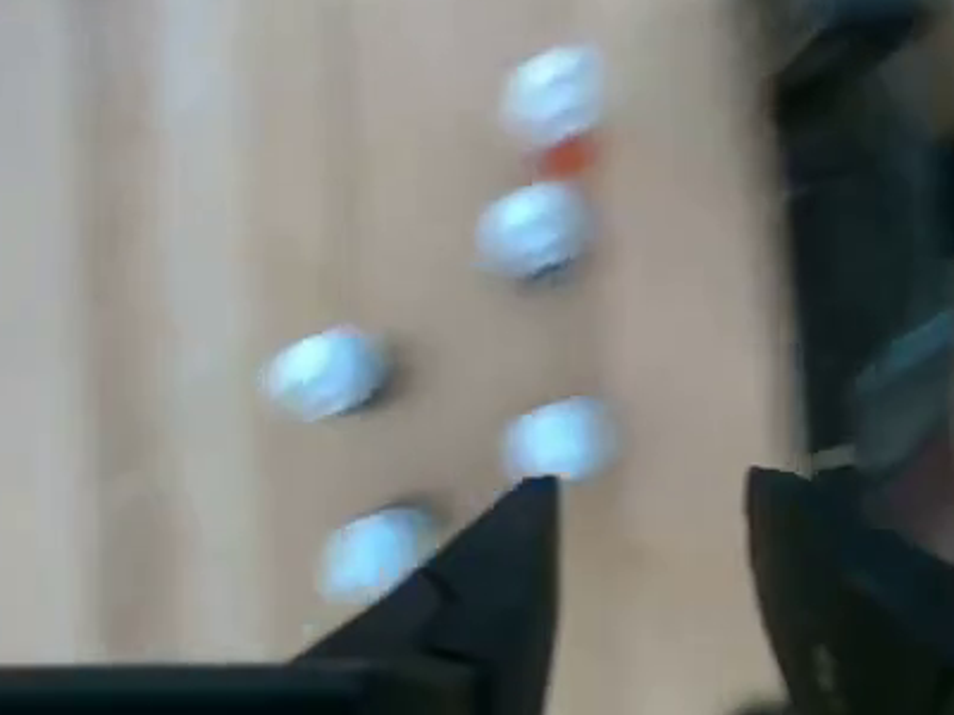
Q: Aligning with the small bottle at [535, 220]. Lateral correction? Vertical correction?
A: 0.8 in to the left; 1.0 in up
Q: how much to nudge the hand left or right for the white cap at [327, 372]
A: 2.6 in to the left
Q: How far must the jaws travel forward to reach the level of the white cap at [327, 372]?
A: approximately 2.5 in
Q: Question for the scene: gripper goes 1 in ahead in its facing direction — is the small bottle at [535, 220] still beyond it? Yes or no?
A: yes
